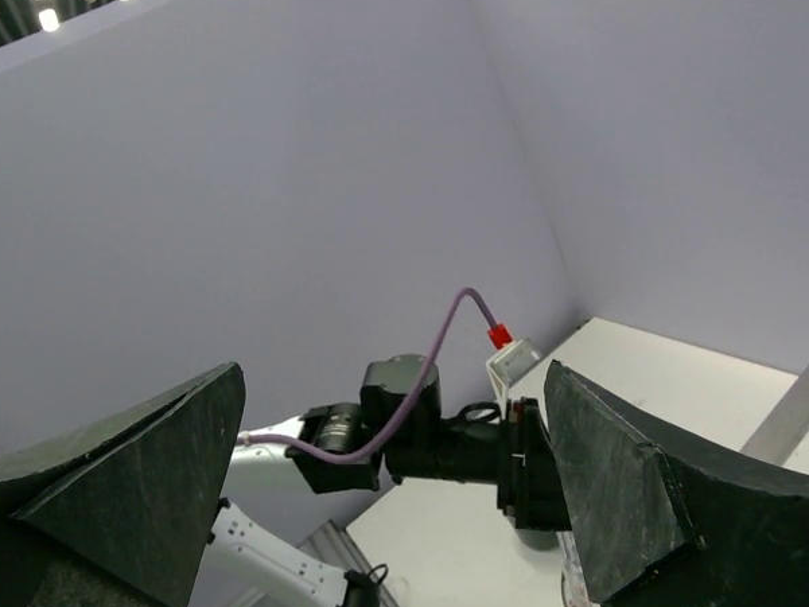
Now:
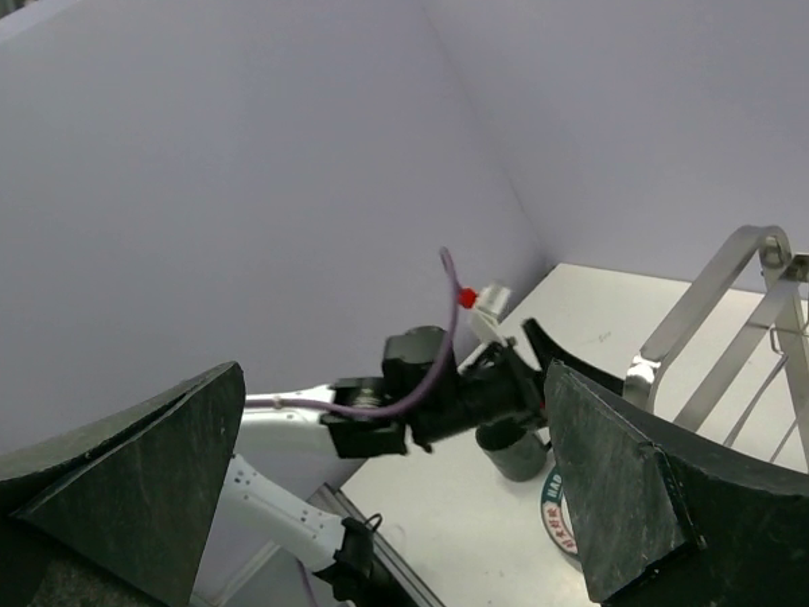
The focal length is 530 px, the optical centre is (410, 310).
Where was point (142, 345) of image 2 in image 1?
[161, 363]
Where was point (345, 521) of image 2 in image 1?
[348, 574]
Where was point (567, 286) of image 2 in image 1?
[601, 341]
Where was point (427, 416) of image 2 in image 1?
moved
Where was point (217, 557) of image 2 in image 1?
[210, 589]
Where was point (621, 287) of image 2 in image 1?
[657, 350]
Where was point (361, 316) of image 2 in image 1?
[386, 353]
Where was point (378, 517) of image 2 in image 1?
[384, 568]
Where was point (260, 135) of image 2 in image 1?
[306, 160]
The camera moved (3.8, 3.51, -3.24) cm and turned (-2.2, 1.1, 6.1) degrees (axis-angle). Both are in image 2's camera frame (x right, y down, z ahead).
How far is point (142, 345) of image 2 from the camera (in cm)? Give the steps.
In image 1: (161, 363)
Lens distortion: small
Without the rotation = (161, 363) rotated by (2.2, -1.1, -6.1) degrees = (156, 370)
Disparity in y = 370 - 345 = 25 px
Pixels from centre = 370 - 310 = 60 px
Depth = (focal length * move down - pixels from centre * move ahead) / disparity = (530 * 3.51 - 60 * (-3.24)) / 25 = (1860.3 - (-194.4)) / 25 = 2054.7 / 25 = 82.2 cm
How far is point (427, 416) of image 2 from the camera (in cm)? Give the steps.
In image 1: it moved, so can't triangulate
Estimated depth ~ 52.6 cm
